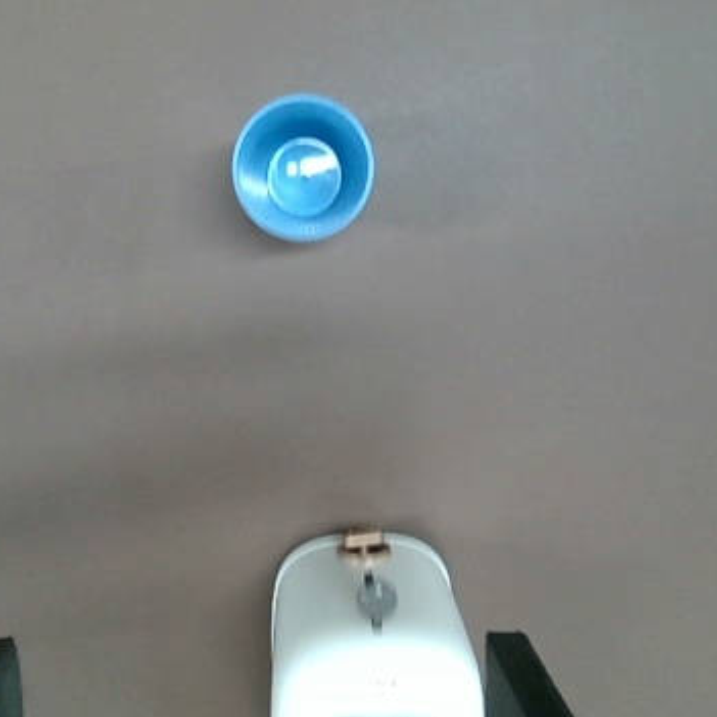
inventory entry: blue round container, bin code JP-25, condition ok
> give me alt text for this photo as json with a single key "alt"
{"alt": "top-down view of a blue cup-shaped object and a white rounded object on a grey-brown surface"}
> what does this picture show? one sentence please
it shows a blue round container and a white rounded object with a coppery fitting lying on a plain grey-brown surface, with gripper fingers at the bottom edge.
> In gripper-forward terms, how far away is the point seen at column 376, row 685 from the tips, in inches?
approximately 11.5 inches
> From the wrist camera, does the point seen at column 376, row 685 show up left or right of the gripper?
right
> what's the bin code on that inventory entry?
JP-25
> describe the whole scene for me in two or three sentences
a round blue cup-like object sits on a plain grey-brown surface, seen from above. below it is a white object with rounded corners, a coppery piece at its top edge and a small grey disc. dark gripper fingers poke in at the bottom corners.
